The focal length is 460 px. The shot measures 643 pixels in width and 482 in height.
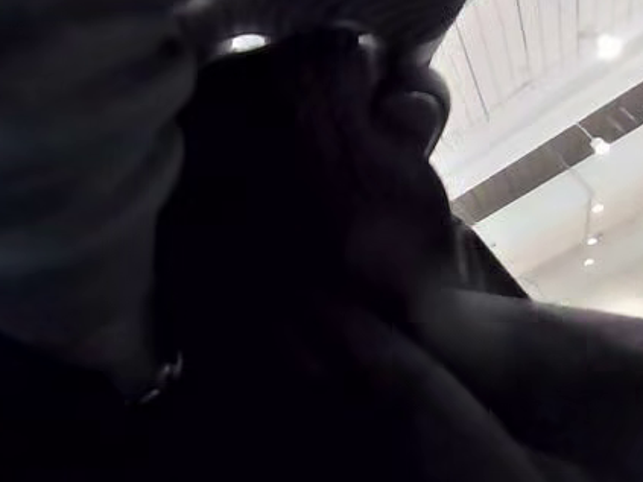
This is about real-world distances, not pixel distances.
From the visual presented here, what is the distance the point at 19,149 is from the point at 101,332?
31 mm

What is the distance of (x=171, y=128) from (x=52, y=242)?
2.1 centimetres

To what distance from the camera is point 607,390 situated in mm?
78

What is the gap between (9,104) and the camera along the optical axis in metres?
0.04

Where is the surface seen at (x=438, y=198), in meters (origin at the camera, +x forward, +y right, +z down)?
(0.089, 0.022, -0.008)

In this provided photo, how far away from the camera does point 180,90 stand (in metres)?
0.06

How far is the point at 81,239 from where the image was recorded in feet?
0.18

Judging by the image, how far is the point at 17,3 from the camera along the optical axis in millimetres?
41

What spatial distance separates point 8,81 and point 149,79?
15 millimetres

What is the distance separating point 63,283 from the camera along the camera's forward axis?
2.32 inches

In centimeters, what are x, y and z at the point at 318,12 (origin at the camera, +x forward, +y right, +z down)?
(7.5, -0.1, -3.8)

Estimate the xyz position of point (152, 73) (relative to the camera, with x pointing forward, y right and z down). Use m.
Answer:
(0.052, -0.020, -0.020)

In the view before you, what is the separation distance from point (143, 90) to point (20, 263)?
0.089ft

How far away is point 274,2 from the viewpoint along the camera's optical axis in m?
0.07

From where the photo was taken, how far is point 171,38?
2.13 inches

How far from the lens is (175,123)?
6.0cm
